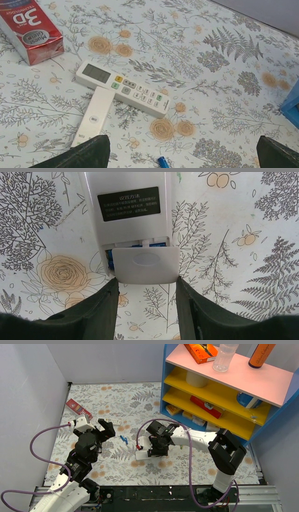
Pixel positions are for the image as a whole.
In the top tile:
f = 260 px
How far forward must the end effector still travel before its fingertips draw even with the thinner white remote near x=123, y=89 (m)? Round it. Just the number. 0.19
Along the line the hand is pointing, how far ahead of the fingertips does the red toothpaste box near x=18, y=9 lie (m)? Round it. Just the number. 0.27
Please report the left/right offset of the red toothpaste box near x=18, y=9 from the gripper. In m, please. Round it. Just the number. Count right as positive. -0.24
